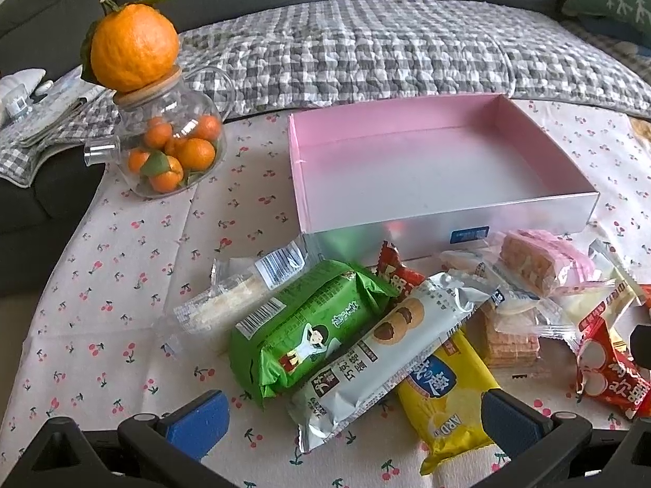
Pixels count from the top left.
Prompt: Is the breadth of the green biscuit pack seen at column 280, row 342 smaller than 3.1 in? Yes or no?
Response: Yes.

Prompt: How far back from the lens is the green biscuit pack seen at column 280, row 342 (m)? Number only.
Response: 0.22

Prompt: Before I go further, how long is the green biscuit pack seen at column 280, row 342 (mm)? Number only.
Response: 105

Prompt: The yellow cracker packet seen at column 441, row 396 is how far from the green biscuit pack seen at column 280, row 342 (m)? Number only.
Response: 0.10

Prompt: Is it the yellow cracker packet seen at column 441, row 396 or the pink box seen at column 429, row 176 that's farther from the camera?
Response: pink box

